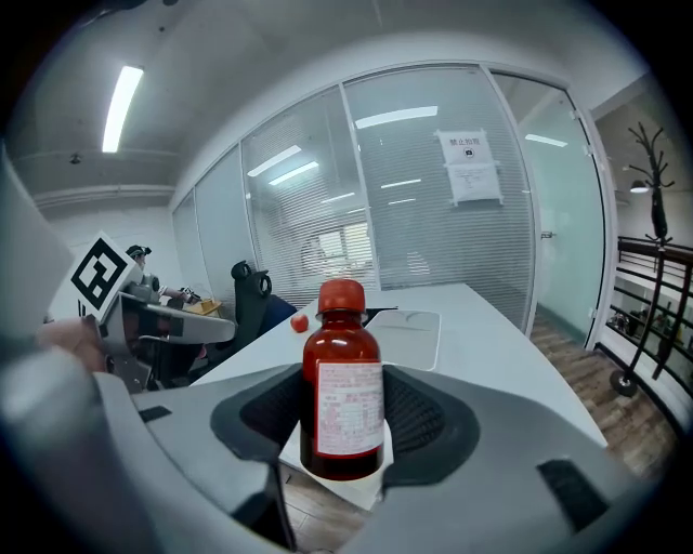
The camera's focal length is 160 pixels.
Point to the small bottle, then give the depth in cm.
<342, 379>, 8 cm
Depth of the point at <366, 246> from the viewer? (in cm) Roughly is fine. Digits only.
103
